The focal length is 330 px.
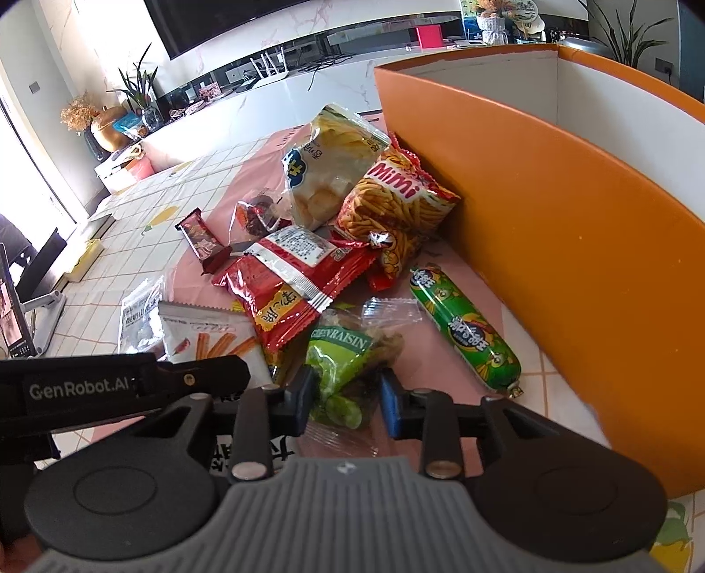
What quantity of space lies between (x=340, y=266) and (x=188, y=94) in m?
2.31

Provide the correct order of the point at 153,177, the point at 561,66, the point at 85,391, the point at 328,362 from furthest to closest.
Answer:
the point at 153,177
the point at 561,66
the point at 328,362
the point at 85,391

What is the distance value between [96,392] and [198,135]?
2.08 meters

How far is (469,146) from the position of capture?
0.477 feet

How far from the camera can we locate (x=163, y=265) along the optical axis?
323mm

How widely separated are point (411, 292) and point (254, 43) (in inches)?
78.94

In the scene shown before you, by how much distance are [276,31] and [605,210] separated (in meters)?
2.02

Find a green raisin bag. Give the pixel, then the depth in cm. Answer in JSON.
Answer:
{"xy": [339, 362], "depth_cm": 13.1}

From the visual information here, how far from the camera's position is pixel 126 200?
21.33 inches

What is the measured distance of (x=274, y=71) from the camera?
1.52m

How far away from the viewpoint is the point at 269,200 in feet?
0.94

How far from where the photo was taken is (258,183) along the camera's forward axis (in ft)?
1.23

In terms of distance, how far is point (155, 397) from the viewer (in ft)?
0.30

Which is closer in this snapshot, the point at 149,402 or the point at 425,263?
the point at 149,402

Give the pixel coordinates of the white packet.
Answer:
[207, 340]

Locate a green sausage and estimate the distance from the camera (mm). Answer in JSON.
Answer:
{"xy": [463, 326], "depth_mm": 162}

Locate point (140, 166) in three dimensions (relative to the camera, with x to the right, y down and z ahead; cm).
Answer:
(-139.5, -88.0, 178.2)

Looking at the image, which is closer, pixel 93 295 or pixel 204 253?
pixel 204 253

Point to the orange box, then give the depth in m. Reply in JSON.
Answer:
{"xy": [573, 221], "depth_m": 0.103}

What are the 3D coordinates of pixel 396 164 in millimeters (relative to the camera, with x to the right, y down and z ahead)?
(32, -86, 201)

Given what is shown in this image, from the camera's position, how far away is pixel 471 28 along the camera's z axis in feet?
3.90
